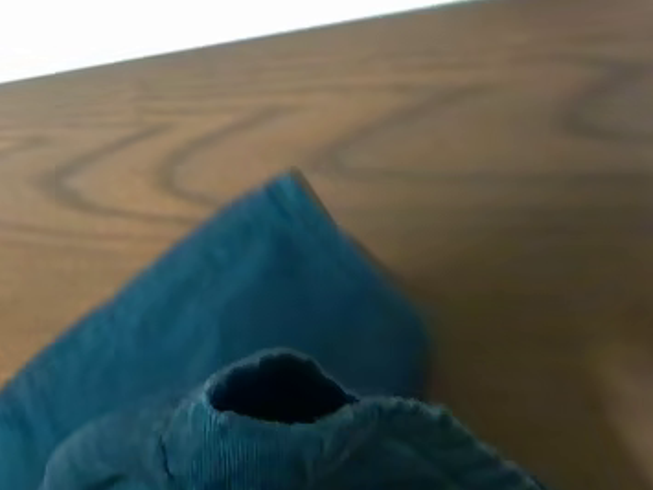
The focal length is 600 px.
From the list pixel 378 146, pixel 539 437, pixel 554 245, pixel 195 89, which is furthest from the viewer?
pixel 195 89

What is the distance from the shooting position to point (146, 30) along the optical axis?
0.41m

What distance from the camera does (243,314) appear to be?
0.33m

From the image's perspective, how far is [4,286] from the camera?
0.38 m

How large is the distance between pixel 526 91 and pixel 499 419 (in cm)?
18.0

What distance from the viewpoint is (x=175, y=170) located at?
0.39 meters

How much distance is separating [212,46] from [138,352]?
22.5cm

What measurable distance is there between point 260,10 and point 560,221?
0.23m

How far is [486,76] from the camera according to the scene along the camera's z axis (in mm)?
363

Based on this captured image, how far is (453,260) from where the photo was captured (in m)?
0.32

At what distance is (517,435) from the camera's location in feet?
0.93

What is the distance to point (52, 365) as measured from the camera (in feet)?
1.09

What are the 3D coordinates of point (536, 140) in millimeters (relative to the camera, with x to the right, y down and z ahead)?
(109, -55, 341)

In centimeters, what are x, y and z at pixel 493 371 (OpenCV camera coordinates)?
(7.8, 6.0, 29.8)

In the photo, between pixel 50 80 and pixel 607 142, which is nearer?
pixel 607 142

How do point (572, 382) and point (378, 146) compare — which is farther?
point (378, 146)

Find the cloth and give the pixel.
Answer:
(269, 428)

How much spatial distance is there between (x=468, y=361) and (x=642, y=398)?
7.2cm
